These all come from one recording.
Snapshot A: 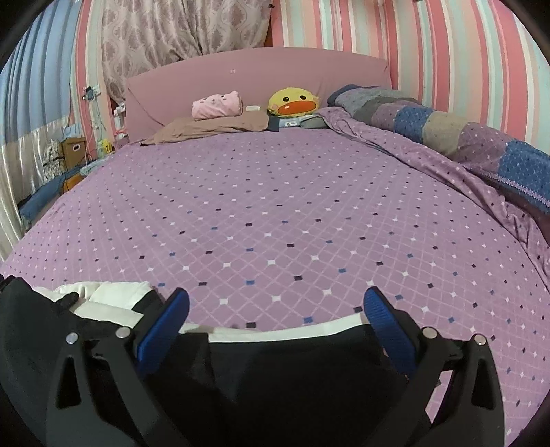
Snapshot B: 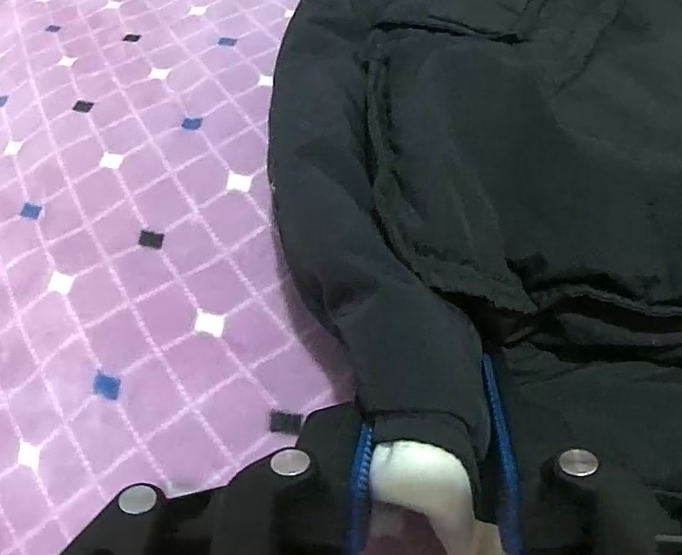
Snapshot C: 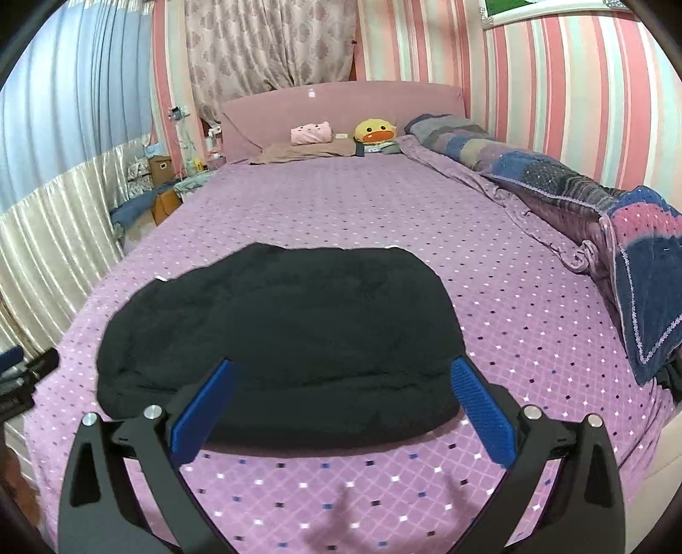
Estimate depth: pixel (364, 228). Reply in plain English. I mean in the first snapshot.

The range from the camera to pixel (364, 228) is 11.6 inches.

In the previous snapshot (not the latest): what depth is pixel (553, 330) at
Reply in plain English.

The z-distance from the camera to pixel (553, 330) is 4.4 inches.

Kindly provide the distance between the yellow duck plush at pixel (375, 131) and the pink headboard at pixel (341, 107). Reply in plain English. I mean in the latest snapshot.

The real-world distance between the yellow duck plush at pixel (375, 131) and the pink headboard at pixel (341, 107) is approximately 14.0 inches.

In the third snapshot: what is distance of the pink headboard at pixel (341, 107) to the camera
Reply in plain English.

Looking through the camera, the pink headboard at pixel (341, 107) is about 65.8 inches away.

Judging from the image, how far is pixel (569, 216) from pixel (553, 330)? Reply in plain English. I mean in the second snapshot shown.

The segment joining pixel (569, 216) and pixel (553, 330) has a length of 1.1 inches.

